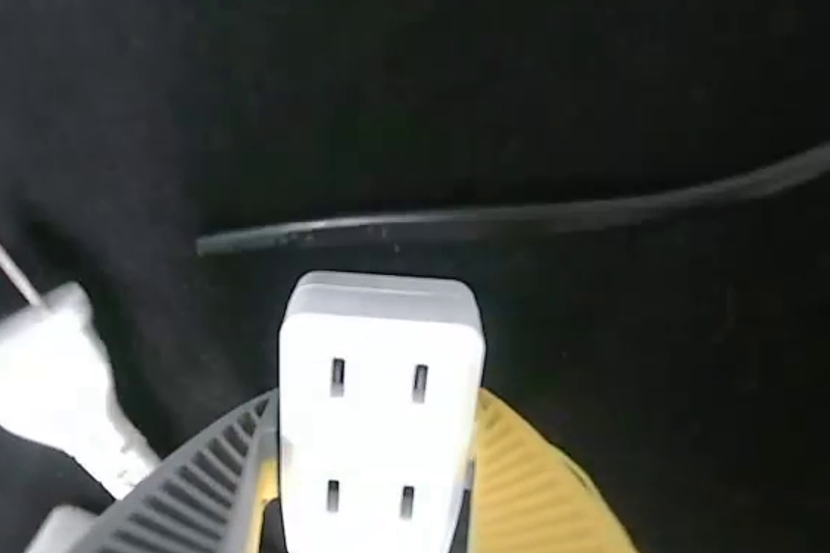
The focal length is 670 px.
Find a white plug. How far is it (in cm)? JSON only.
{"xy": [37, 371], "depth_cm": 10.4}
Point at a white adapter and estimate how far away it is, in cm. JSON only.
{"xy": [380, 352], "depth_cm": 8.7}
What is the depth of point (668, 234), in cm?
10.2
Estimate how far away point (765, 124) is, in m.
0.094
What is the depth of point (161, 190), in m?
0.097
